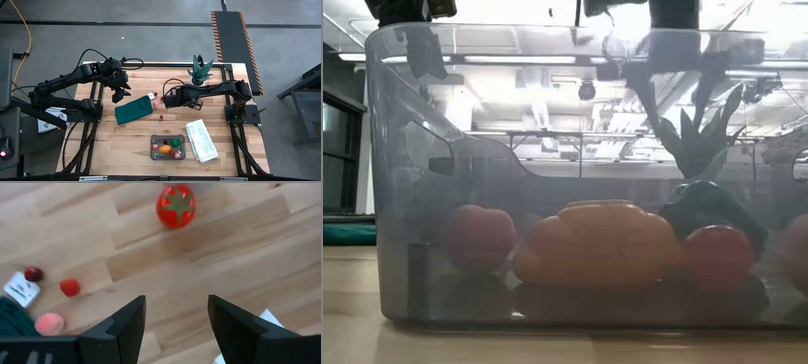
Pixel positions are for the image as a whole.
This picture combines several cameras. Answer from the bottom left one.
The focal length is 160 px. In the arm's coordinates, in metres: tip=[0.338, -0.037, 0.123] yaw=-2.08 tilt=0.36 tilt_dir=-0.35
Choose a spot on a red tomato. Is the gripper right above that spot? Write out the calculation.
Red tomato: at (175, 205)
Spot straight below the gripper: (176, 285)
Gap right in the image ≈ -0.002 m
Gap up in the image ≈ 0.102 m
Image right, in the arm's axes = (cos(yaw), sin(yaw)) = (cos(-2.08), sin(-2.08)) = (-0.487, -0.873)
Image up, in the arm's axes = (-sin(yaw), cos(yaw)) = (0.873, -0.487)
Move = gap right × image right + gap up × image up = -0.002 × (-0.487, -0.873) + 0.102 × (0.873, -0.487) = (0.090, -0.048) m
New position = tip + move = (0.338, -0.037) + (0.090, -0.048) = (0.428, -0.085) m
Distance to move = √(0.090² + (-0.048)²) = 0.102 m
Lined up (within 0.02 m)? 0.102 ≥ 0.02, so no
